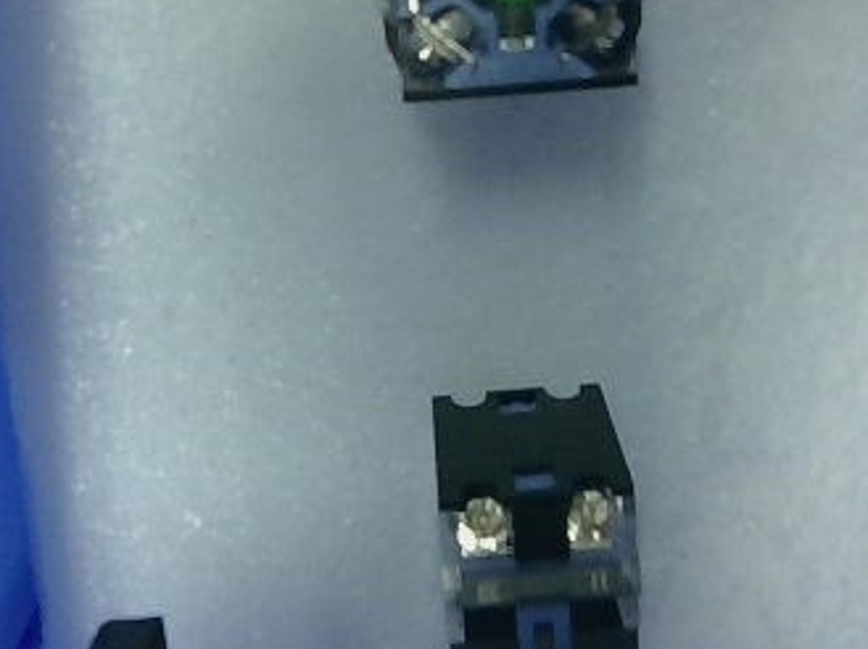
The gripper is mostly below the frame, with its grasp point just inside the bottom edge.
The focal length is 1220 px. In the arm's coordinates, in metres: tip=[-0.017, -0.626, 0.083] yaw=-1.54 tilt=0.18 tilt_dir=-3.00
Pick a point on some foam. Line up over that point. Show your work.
Foam: at (257, 254)
Going straight down, the gripper lands at: (523, 585)
Gap right in the image ≈ -0.041 m
Gap up in the image ≈ 0.036 m
Image right, in the arm's axes = (cos(yaw), sin(yaw)) = (cos(-1.54), sin(-1.54)) = (0.031, -1.000)
Image up, in the arm's axes = (-sin(yaw), cos(yaw)) = (1.000, 0.031)
Move = gap right * image right + gap up * image up = -0.041 * (0.031, -1.000) + 0.036 * (1.000, 0.031) = (0.035, 0.042) m
Goal = tip + move = (-0.017, -0.626) + (0.035, 0.042) = (0.018, -0.584) m
Distance to move = sqrt(0.035^2 + 0.042^2) = 0.055 m
Lined up to begin with (within 0.02 m)? 0.055 >= 0.02, so no
